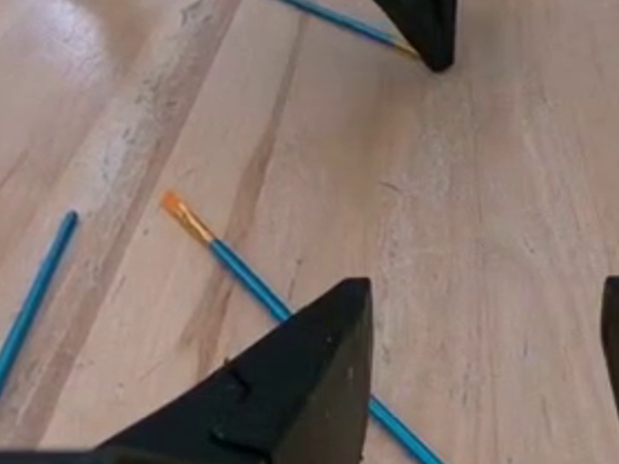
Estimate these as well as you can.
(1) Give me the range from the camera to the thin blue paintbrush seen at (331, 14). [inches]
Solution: 16.7 in
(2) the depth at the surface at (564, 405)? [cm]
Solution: 21.7 cm
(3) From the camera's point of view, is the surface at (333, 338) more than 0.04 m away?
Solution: yep
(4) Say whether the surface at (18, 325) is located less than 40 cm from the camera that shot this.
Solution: yep
